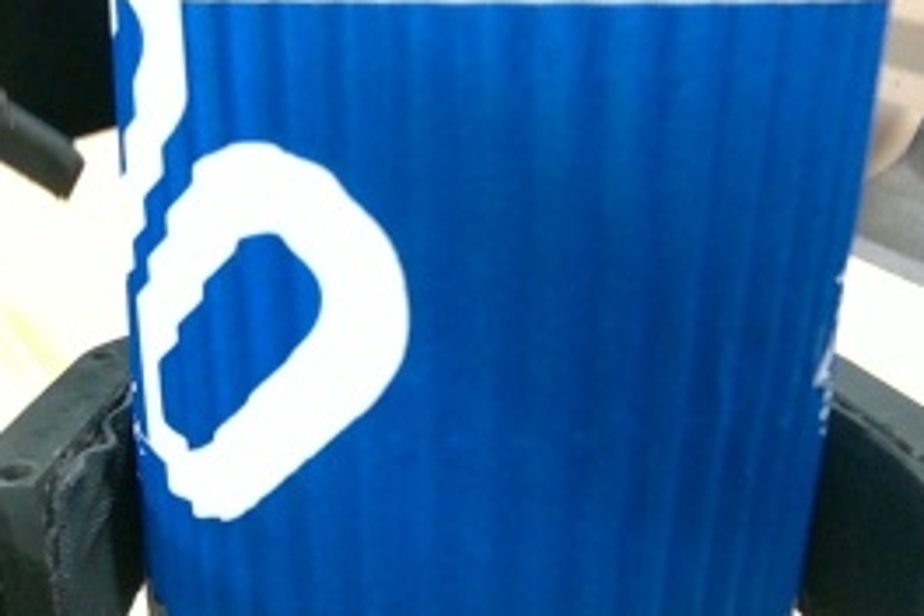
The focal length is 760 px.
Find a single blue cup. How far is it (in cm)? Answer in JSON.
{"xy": [523, 341], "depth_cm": 5.2}
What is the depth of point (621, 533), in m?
0.057
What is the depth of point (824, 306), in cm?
6.1
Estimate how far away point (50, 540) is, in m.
0.065
